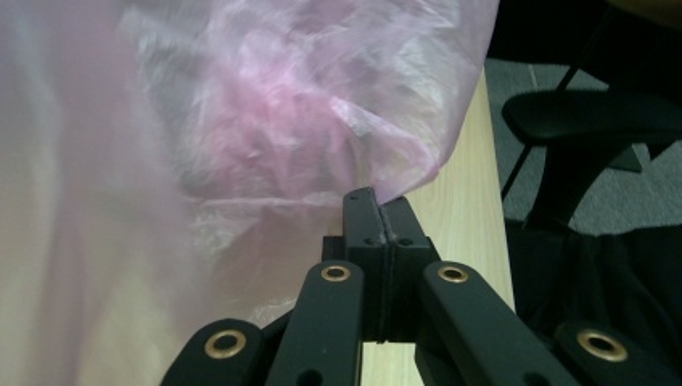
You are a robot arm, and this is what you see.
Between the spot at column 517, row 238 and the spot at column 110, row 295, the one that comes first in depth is the spot at column 110, row 295.
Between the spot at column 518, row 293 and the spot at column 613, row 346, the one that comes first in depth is the spot at column 613, row 346.
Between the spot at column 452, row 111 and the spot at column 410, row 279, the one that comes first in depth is the spot at column 410, row 279.
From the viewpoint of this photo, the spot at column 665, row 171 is 128 centimeters away.
